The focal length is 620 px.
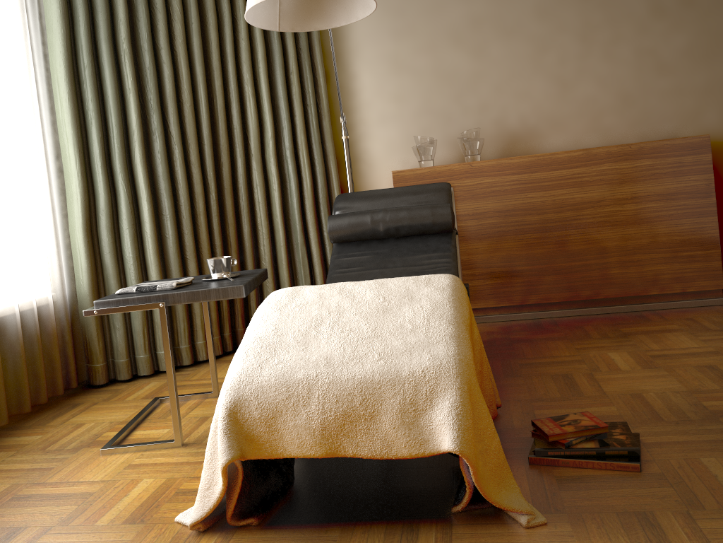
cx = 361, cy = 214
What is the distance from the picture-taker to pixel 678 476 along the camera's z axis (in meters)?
1.54

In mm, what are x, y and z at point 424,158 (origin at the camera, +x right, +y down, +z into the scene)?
(364, -329, 3590)

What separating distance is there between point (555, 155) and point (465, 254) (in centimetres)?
72

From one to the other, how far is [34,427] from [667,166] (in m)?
3.22

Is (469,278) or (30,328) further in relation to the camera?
(469,278)

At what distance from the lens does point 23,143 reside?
2748 millimetres

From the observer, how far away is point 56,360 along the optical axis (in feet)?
9.11

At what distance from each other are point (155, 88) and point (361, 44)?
1383 mm

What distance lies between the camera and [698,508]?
4.56ft

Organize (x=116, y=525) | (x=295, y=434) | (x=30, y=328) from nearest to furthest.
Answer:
(x=295, y=434)
(x=116, y=525)
(x=30, y=328)

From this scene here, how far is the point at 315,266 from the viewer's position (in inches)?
144

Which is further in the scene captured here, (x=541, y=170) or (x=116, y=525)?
(x=541, y=170)

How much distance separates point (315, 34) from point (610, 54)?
1.76m

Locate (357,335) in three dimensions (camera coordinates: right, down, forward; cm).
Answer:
(-1, 31, 159)

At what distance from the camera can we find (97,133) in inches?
117

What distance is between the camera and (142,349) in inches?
120

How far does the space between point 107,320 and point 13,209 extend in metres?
0.72

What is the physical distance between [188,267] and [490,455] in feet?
7.14

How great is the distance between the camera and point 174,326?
3.17 meters

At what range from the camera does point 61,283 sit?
2866mm

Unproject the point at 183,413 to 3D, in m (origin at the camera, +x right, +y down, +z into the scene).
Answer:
(-0.70, 0.78, 2.45)

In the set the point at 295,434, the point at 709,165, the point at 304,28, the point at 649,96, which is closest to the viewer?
the point at 295,434

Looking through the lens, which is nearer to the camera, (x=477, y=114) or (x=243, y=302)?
(x=243, y=302)
